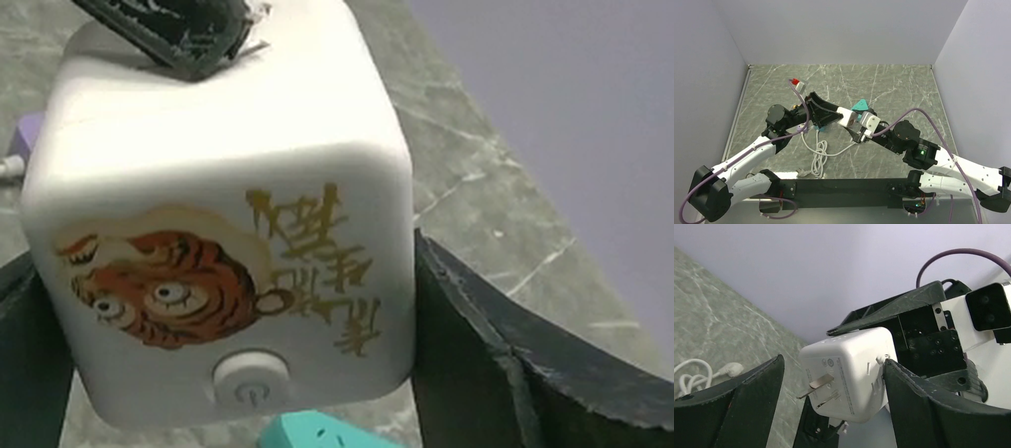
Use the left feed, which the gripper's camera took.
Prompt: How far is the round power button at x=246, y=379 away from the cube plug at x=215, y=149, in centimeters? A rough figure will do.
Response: roughly 4 cm

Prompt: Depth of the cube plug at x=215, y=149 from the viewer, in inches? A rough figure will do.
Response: It's about 4 in away.

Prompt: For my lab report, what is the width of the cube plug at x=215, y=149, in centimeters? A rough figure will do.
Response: My estimate is 5 cm.

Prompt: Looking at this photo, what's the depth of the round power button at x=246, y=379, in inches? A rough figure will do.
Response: 5 in or so.

